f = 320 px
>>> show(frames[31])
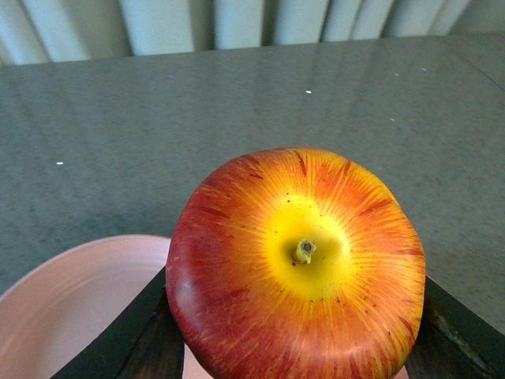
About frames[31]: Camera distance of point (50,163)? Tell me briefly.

Point (50,163) sits about 33.1 centimetres away.

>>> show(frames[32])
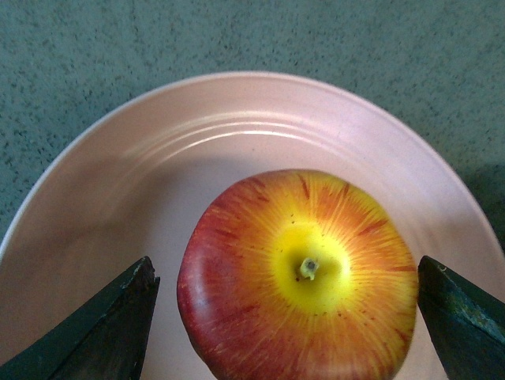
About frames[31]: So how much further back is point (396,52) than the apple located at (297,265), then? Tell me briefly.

Roughly 47.4 centimetres.

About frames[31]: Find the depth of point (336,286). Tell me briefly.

Maybe 7.0 centimetres.

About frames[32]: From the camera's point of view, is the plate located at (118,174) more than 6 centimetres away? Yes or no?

Yes

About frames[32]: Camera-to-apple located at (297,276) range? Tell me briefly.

Close to 7.9 centimetres.

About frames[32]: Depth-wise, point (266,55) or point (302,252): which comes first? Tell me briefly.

Point (302,252) is nearer.

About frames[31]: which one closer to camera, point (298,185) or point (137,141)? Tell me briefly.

That's point (298,185).

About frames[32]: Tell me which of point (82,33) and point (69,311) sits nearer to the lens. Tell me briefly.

It's point (69,311).

